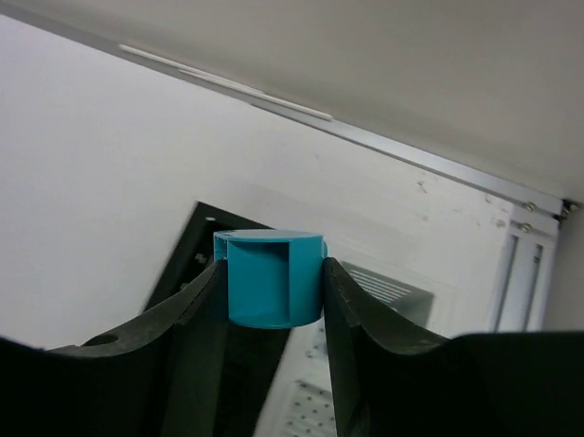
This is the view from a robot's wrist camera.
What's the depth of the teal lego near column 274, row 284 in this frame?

5.2 inches, roughly.

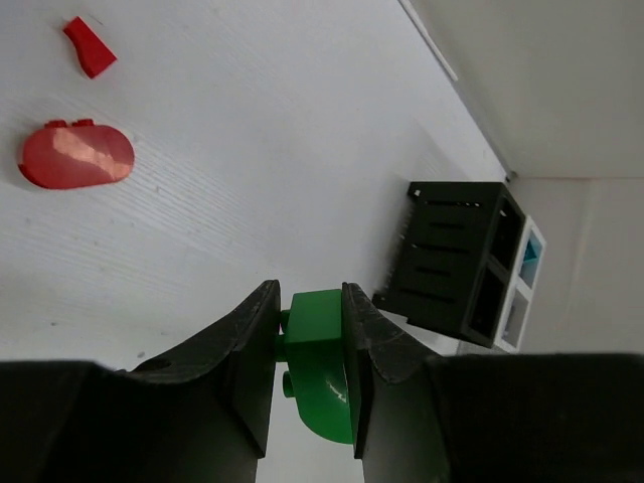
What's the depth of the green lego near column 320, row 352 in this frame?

5.1 inches, roughly.

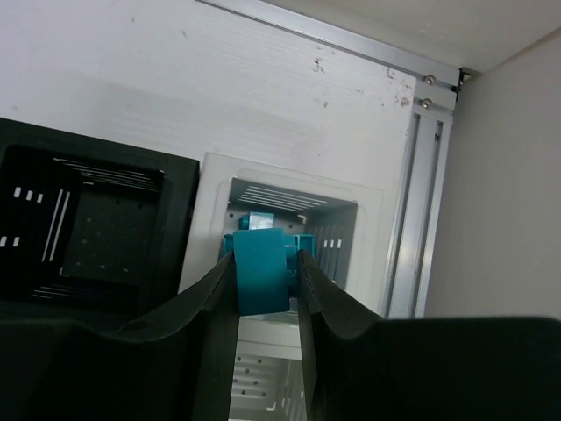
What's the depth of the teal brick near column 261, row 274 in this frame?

5.3 inches, roughly.

